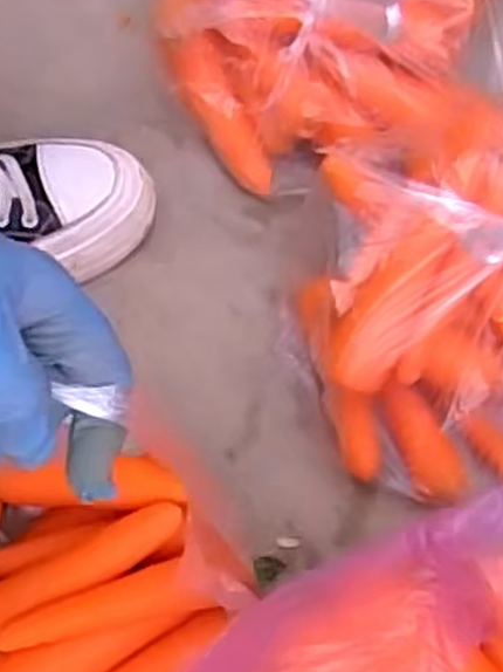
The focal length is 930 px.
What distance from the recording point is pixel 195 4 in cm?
61.0

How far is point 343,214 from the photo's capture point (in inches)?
21.32

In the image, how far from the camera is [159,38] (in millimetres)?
621

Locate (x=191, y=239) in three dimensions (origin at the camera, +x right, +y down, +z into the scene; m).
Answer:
(-0.042, -0.067, 0.664)

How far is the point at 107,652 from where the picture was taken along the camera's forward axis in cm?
50.3

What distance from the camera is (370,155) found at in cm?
56.2

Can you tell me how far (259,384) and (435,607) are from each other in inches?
13.76

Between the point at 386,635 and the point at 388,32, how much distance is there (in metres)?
0.36

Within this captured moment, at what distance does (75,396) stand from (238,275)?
1.186 feet

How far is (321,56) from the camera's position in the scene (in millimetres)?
624

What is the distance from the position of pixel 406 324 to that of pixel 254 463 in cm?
14.4

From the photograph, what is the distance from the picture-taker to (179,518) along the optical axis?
19.41 inches

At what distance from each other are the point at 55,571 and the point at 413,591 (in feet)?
0.90

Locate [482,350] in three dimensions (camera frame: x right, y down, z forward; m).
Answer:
(0.141, 0.009, 0.565)

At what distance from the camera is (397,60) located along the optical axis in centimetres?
63.6

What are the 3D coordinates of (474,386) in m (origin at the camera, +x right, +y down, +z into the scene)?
(0.133, 0.031, 0.551)

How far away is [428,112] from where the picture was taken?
0.61 m

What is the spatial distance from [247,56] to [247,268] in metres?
0.14
